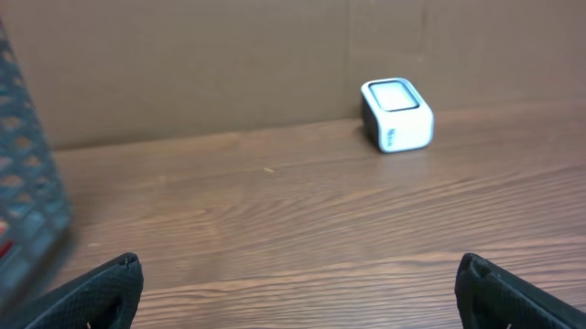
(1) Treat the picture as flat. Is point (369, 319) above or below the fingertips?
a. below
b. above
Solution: a. below
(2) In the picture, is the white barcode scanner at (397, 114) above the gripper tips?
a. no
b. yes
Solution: b. yes
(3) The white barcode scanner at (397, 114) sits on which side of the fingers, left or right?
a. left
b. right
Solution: b. right
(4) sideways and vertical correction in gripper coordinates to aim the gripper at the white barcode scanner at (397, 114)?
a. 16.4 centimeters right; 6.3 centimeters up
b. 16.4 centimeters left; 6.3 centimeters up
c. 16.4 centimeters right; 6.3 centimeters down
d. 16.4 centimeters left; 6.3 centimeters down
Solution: c. 16.4 centimeters right; 6.3 centimeters down
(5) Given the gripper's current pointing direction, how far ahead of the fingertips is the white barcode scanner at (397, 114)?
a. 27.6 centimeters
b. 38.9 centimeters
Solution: b. 38.9 centimeters
